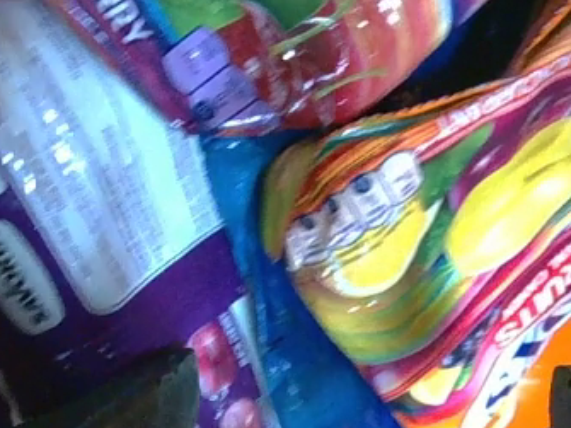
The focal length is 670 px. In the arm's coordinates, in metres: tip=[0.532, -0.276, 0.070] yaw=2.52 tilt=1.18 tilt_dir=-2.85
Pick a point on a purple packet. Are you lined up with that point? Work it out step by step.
Purple packet: at (28, 217)
Spot straight below the gripper: (264, 360)
Gap right in the picture ≈ -0.060 m
Gap up in the picture ≈ 0.032 m
Picture right, in the arm's axes = (cos(yaw), sin(yaw)) = (cos(2.52), sin(2.52)) = (-0.813, 0.582)
Picture up, in the arm's axes = (-sin(yaw), cos(yaw)) = (-0.582, -0.813)
Move = gap right × picture right + gap up × picture up = -0.060 × (-0.813, 0.582) + 0.032 × (-0.582, -0.813) = (0.030, -0.061) m
Target = tip + move = (0.532, -0.276) + (0.030, -0.061) = (0.562, -0.337) m
Length of the move = √(0.030² + (-0.061)²) = 0.068 m
Lined up (within 0.02 m)? 0.068 ≥ 0.02, so no
